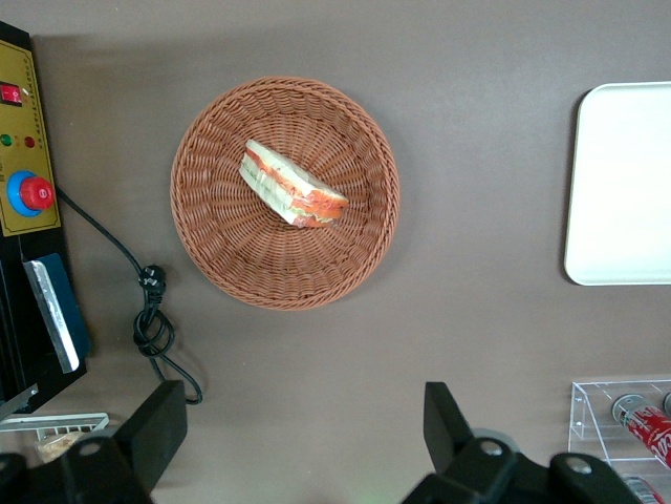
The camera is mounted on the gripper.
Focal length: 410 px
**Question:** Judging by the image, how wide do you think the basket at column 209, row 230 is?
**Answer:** Approximately 29.1cm.

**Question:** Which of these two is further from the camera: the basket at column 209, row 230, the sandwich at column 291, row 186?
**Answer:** The basket is farther.

